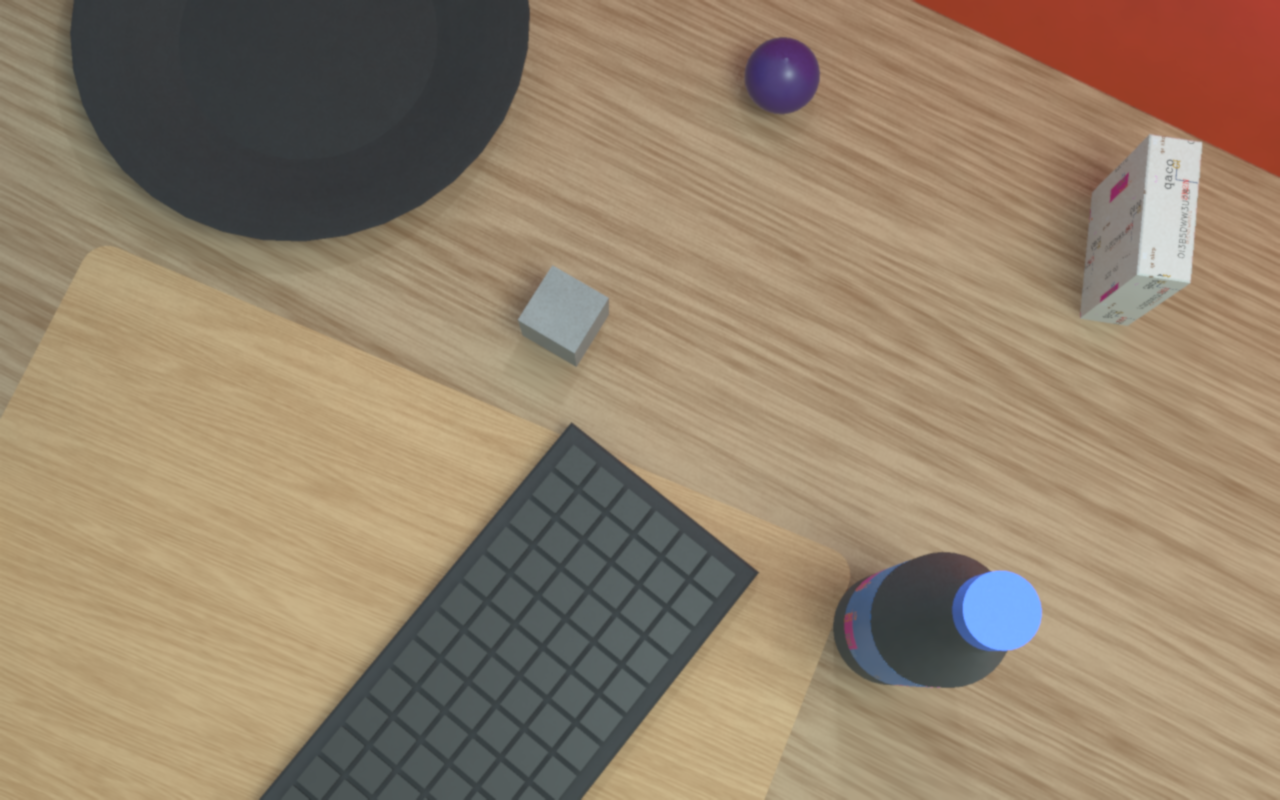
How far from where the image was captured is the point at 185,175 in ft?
2.59

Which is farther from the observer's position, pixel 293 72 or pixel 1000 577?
pixel 293 72

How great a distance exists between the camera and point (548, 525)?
0.76m

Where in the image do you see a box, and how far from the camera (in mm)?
(1142,231), 714 mm

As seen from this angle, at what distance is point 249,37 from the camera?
81.9cm

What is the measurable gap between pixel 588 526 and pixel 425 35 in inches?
11.92

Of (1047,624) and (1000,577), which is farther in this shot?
(1047,624)

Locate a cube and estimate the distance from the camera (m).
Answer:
[564,316], 0.758 m

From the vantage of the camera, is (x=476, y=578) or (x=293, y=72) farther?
(x=293, y=72)

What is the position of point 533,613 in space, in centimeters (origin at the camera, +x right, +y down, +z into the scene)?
(-5.6, 11.3, 74.6)

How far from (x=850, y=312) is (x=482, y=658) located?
0.28m

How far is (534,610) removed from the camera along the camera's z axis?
74.6 centimetres

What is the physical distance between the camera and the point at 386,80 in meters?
0.82

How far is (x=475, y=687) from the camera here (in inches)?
29.19

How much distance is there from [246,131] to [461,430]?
0.21m

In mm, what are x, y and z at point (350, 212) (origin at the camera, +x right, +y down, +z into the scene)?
(-161, -104, 785)

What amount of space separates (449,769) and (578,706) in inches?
2.89

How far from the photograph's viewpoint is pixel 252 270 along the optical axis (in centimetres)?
79.7

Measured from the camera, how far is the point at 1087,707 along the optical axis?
29.86 inches
